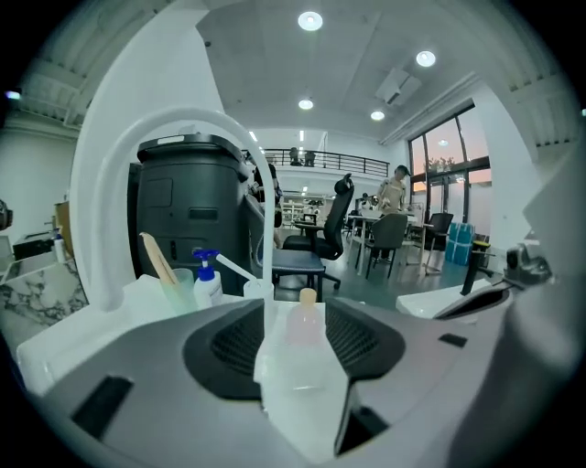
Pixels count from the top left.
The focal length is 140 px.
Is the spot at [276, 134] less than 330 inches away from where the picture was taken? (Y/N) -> Y
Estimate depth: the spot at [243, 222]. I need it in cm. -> 68.8 centimetres
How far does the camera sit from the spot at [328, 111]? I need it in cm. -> 396.1 centimetres
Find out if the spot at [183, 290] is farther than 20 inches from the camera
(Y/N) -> N
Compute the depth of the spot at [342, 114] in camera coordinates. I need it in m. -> 4.014 metres
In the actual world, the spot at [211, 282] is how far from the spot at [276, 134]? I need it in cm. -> 623.7 centimetres
